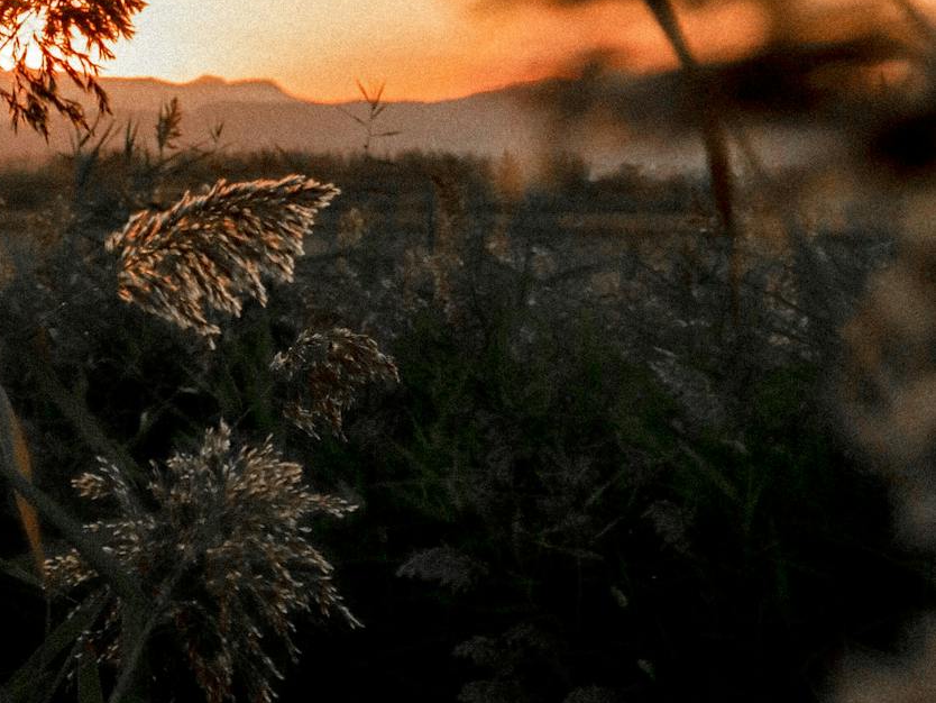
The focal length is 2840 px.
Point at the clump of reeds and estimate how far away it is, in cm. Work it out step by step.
Position in the image: (211, 562)
Edge pixels: (101, 463), (295, 646)
Size in pixels = √((295 − 101)² + (646 − 463)²) = 267 px
Real size ≈ 20.8 cm
Depth = focal length × real size ÷ size in pixels = 2840 × 20.8 ÷ 267 = 221.2 cm
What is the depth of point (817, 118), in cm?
100.4
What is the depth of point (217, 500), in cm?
218.3
